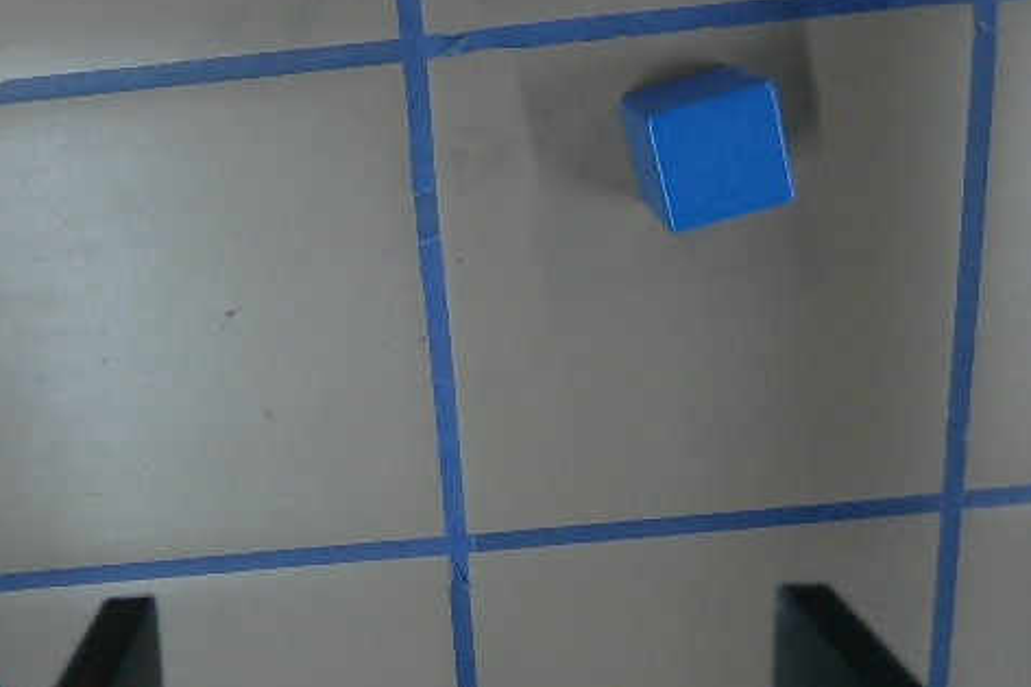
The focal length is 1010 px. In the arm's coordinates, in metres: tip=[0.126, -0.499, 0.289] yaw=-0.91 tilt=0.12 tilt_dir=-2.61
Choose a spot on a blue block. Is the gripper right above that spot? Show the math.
Blue block: pixel (707, 147)
Spot straight below the gripper: (423, 230)
Error right in the picture ≈ 0.108 m
Error up in the picture ≈ 0.041 m
Picture right, in the arm's axes = (cos(yaw), sin(yaw)) = (cos(-0.91), sin(-0.91)) = (0.614, -0.790)
Picture up, in the arm's axes = (-sin(yaw), cos(yaw)) = (0.790, 0.614)
Move = error right × picture right + error up × picture up = 0.108 × (0.614, -0.790) + 0.041 × (0.790, 0.614) = (0.099, -0.060) m
Target = tip + move = (0.126, -0.499) + (0.099, -0.060) = (0.225, -0.559) m
Distance to move = √(0.099² + (-0.060)²) = 0.116 m
Lined up (within 0.02 m)? 0.116 ≥ 0.02, so no
